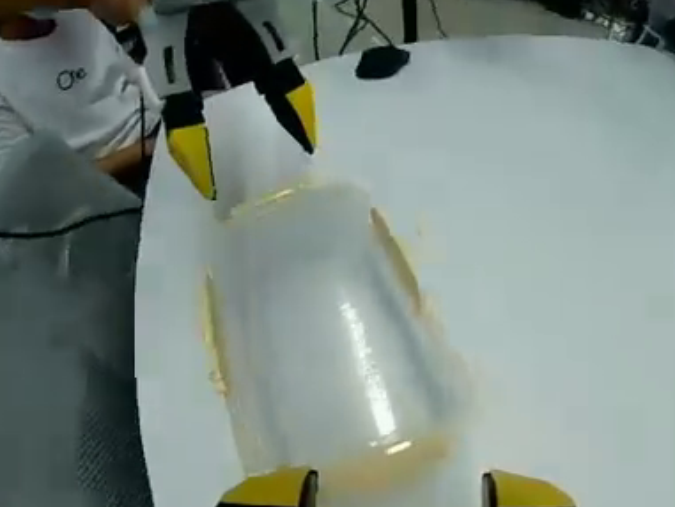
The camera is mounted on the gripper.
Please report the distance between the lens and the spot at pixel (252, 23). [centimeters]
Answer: 21.4
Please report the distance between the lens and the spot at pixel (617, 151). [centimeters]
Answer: 34.1
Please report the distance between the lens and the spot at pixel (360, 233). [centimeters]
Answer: 30.8
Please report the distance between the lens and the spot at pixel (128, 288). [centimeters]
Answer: 34.7
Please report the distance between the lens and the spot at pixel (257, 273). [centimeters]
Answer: 30.0
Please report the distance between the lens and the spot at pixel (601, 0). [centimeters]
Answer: 275.3
